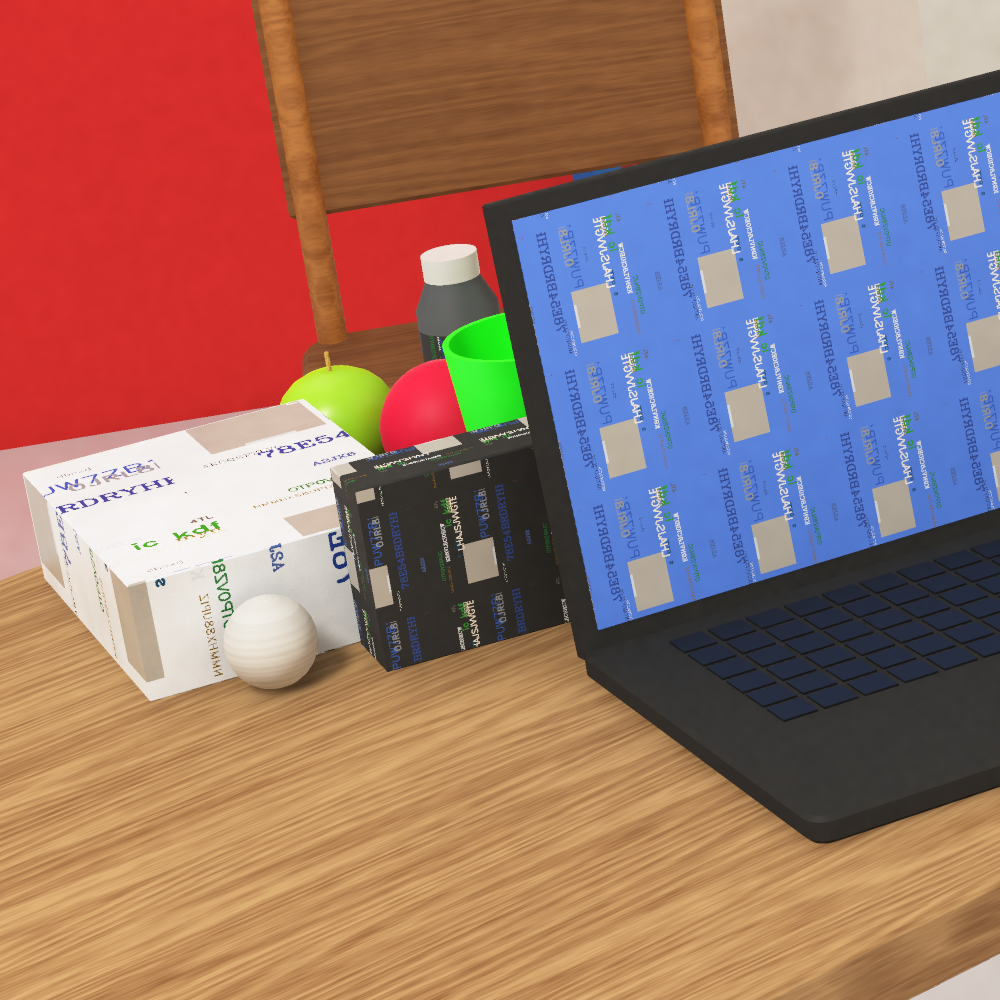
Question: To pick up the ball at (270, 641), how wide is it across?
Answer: 4 cm

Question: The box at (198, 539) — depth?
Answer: 170 cm

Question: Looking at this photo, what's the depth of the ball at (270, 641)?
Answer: 164 cm

